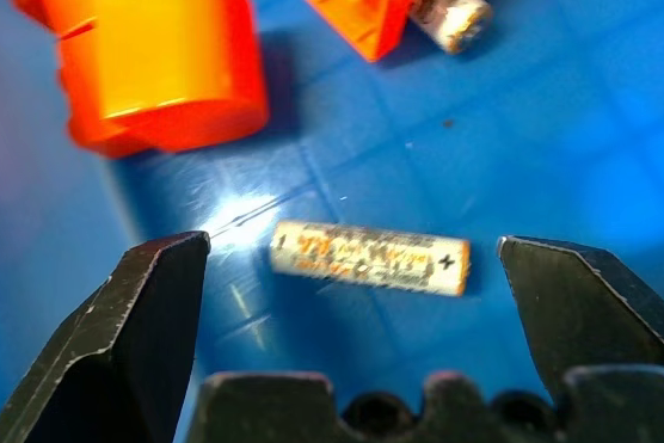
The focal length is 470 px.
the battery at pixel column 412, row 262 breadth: 0.5 in
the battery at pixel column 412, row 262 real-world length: 1.7 in
